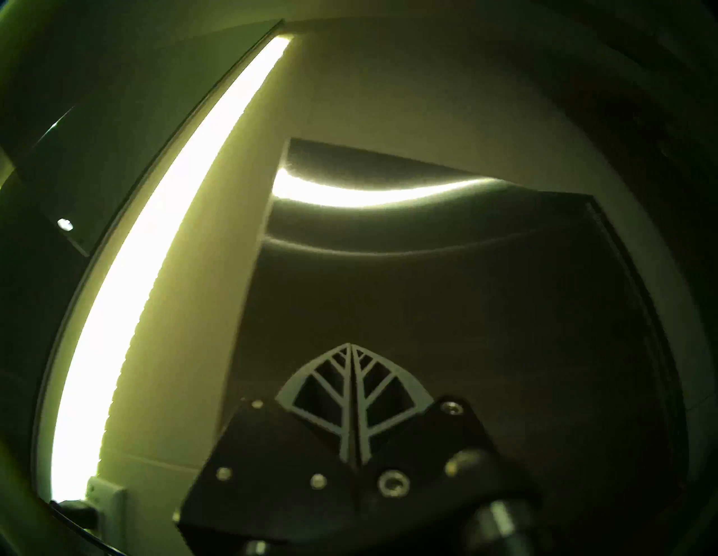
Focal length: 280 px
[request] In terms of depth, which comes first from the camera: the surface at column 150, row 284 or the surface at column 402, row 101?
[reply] The surface at column 150, row 284.
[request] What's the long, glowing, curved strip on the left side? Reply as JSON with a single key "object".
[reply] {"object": "strip light"}
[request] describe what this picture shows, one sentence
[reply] A wrist-camera view of a black gripper with its two ribbed grey fingers closed together, in front of a dark, shiny panel and a pale wall, with a bright strip of light on the left.
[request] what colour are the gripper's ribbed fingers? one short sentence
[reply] The fingers are grey.
